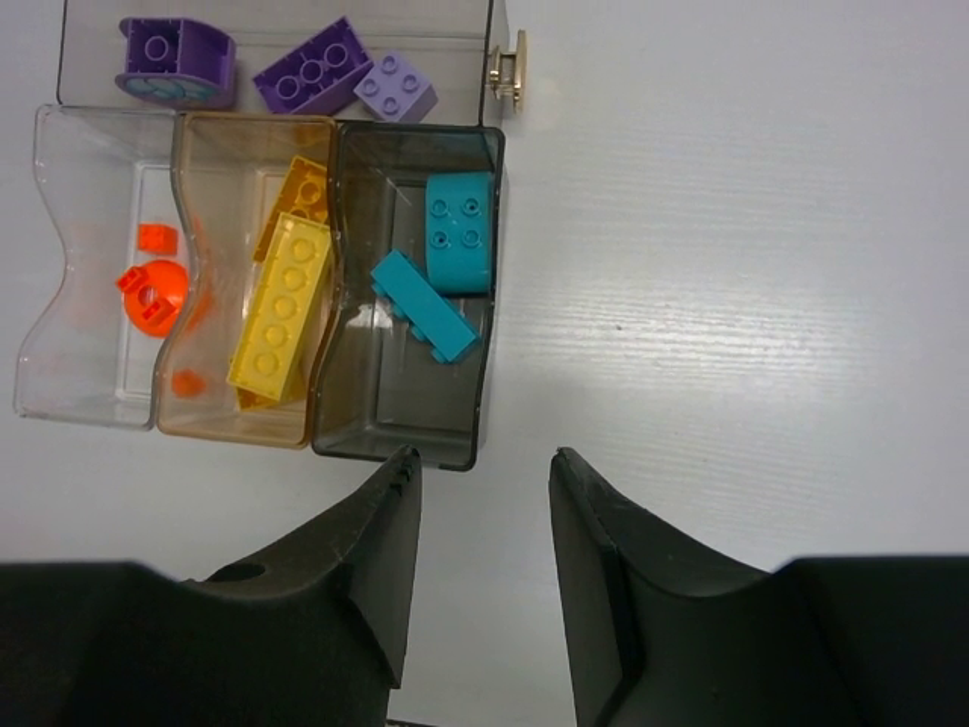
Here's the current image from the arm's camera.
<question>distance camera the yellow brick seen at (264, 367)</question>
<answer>31.5 centimetres</answer>
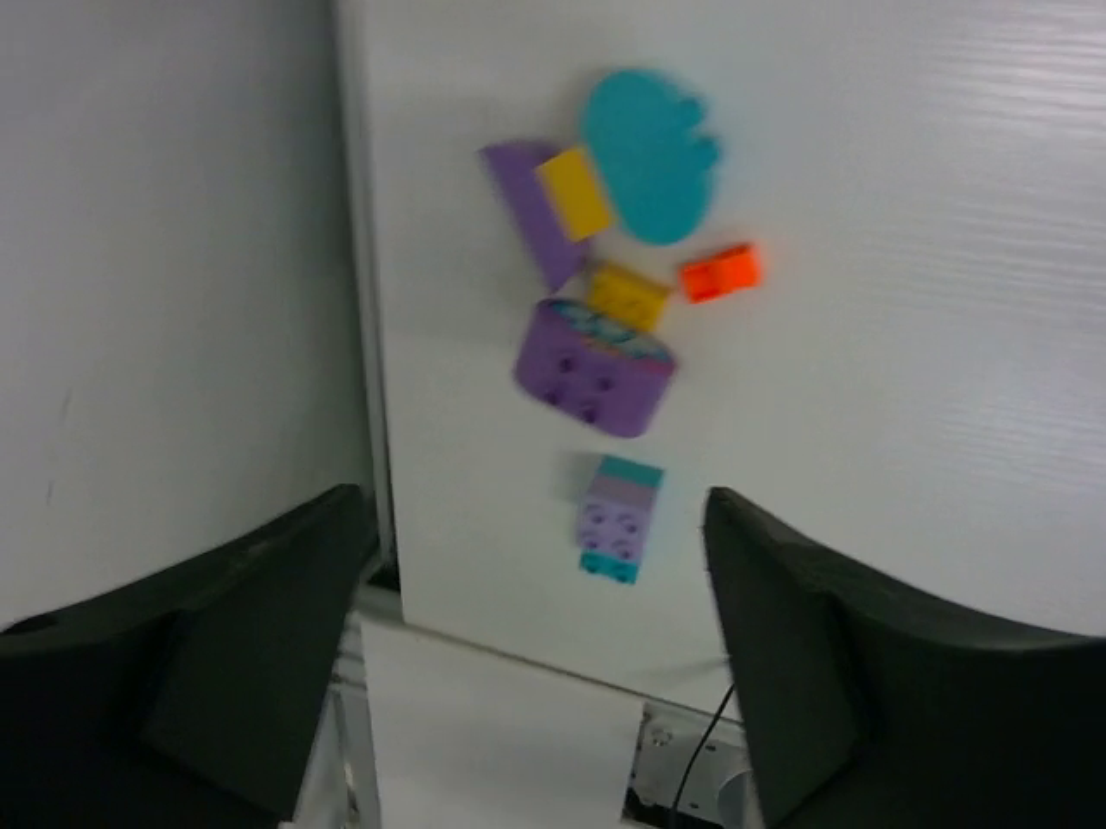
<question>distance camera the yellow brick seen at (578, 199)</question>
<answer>26.0 centimetres</answer>
